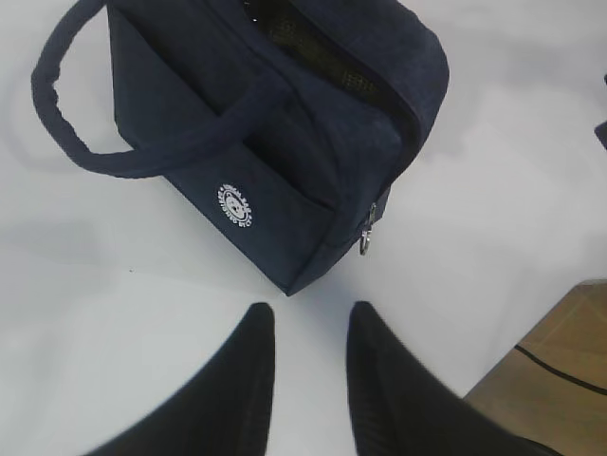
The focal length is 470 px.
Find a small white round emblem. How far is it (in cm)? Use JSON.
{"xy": [234, 206], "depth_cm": 33.1}
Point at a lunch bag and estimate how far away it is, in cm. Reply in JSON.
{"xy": [281, 111], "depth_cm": 23.5}
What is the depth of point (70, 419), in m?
0.317
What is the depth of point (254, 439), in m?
0.083
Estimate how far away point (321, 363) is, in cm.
35.3
